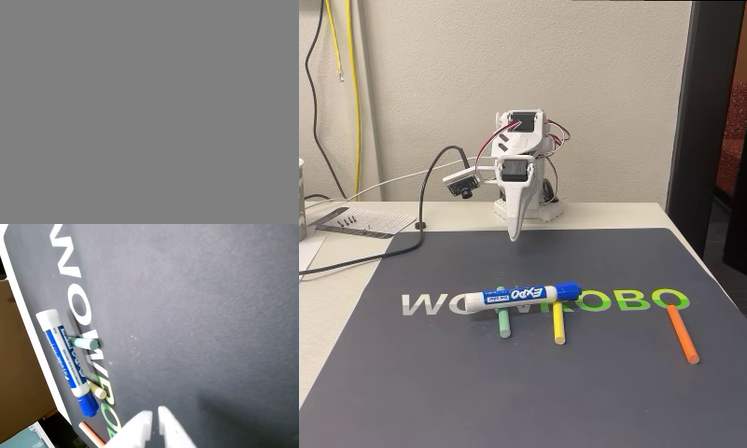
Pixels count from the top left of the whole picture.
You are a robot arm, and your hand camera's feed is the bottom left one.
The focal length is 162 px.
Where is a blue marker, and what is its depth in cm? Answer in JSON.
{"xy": [66, 359], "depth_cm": 16.1}
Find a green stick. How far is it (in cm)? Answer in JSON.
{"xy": [86, 343], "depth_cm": 14.8}
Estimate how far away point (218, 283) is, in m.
0.066
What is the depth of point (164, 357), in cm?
10.1
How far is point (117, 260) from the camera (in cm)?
10.0
